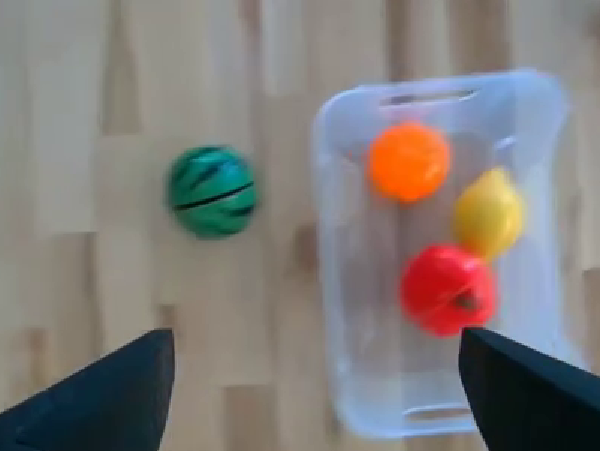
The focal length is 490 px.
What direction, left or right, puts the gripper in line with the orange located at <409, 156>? right
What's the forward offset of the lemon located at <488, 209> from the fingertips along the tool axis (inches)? 8.0
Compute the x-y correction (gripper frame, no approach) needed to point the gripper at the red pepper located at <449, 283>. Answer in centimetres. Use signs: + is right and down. (+10.2, +6.4)
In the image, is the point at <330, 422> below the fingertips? Yep.
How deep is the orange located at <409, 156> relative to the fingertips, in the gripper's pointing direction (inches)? 8.7
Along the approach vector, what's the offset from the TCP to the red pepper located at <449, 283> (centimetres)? 18.9
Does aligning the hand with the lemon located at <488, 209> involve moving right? Yep.
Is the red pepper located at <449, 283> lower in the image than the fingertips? Nope.
